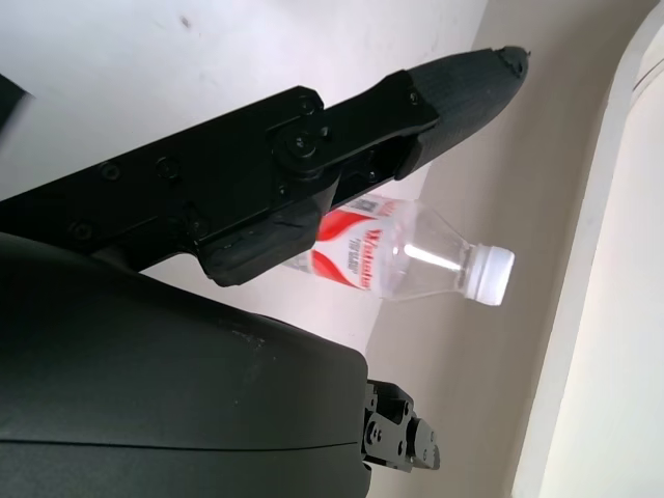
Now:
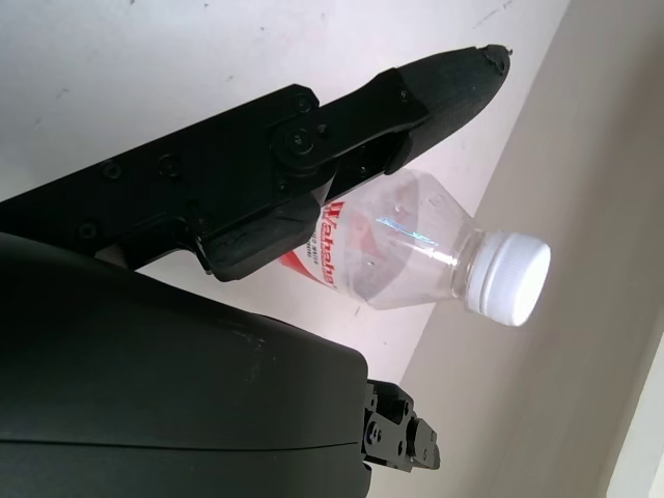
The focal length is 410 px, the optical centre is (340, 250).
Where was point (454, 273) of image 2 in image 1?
[457, 275]
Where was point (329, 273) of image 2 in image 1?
[366, 279]
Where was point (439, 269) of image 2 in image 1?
[447, 271]
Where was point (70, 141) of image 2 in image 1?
hidden
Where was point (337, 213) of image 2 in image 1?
[377, 237]
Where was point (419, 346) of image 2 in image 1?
[371, 337]
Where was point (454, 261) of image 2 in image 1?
[457, 267]
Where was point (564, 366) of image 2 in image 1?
[486, 345]
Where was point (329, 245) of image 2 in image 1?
[369, 259]
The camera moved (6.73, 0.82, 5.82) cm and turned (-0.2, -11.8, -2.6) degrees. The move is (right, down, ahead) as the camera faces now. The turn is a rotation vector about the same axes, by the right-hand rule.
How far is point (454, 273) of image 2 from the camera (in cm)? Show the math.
Same point in image 1: (457, 275)
Lens distortion: small
Without the rotation = (457, 275) rotated by (0.2, 11.8, 2.6) degrees = (554, 283)
Disparity in x = 554 − 454 = 100 px
Pixels from centre = 554 − 340 = 214 px
Depth = (focal length × move right − pixels from centre × move ahead) / disparity = (410 × 6.73 − 214 × 5.82) / 100 = (2759.3 − 1245.48) / 100 = 1513.82 / 100 = 15.1 cm
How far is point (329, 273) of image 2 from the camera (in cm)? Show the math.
Same point in image 1: (366, 279)
Lens distortion: small
Without the rotation = (366, 279) rotated by (0.2, 11.8, 2.6) degrees = (452, 282)
Disparity in x = 452 − 329 = 123 px
Pixels from centre = 452 − 340 = 112 px
Depth = (focal length × move right − pixels from centre × move ahead) / disparity = (410 × 6.73 − 112 × 5.82) / 123 = (2759.3 − 651.84) / 123 = 2107.46 / 123 = 17.1 cm
